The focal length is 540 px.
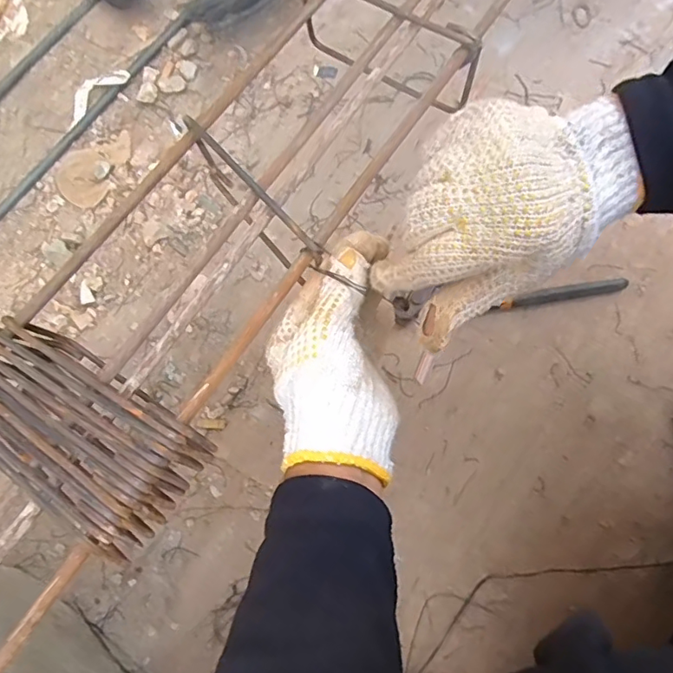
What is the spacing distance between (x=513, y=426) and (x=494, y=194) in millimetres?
306

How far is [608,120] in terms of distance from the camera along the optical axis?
0.271 meters

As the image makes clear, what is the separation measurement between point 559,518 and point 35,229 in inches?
23.86

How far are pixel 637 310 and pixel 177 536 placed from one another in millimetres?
481

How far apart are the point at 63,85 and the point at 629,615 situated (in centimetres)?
80.1

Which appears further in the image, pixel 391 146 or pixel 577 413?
pixel 577 413

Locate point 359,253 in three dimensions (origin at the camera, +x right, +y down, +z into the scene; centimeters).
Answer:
(1.4, -4.8, 32.2)

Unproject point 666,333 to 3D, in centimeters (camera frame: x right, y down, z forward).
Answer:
(31.3, -0.2, 51.8)

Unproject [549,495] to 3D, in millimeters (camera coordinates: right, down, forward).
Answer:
(190, 143, 479)

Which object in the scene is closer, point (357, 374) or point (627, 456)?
point (357, 374)

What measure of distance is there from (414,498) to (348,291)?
249mm

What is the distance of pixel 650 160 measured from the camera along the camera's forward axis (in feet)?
0.867

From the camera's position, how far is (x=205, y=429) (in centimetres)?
50.0

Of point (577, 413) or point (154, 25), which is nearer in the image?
point (577, 413)

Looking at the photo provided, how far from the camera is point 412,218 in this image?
0.269 m

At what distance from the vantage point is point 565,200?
0.835ft

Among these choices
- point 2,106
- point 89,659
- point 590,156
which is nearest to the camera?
point 590,156

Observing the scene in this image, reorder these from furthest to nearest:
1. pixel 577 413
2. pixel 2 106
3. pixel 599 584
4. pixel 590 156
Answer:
pixel 2 106 → pixel 577 413 → pixel 599 584 → pixel 590 156

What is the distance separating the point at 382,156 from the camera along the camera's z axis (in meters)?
0.354

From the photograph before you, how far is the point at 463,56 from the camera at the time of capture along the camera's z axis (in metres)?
0.380

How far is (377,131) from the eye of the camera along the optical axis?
24.16 inches

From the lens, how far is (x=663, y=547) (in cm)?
46.1

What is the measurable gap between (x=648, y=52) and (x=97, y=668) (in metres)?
0.808
